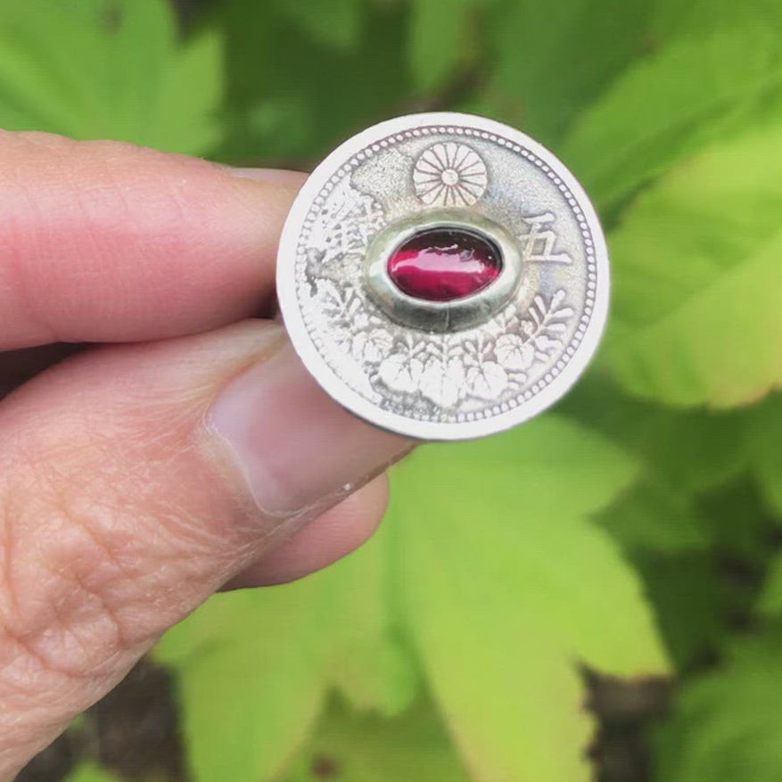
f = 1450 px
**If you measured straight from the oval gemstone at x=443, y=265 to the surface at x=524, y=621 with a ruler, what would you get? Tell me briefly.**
They're about 7.8 cm apart.

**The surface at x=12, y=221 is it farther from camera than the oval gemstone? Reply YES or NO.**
YES

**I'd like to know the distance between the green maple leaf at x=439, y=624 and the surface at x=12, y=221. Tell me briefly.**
About 7.5 cm.

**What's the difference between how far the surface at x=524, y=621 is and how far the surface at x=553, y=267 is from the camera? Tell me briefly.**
Depth difference is 5.6 cm.

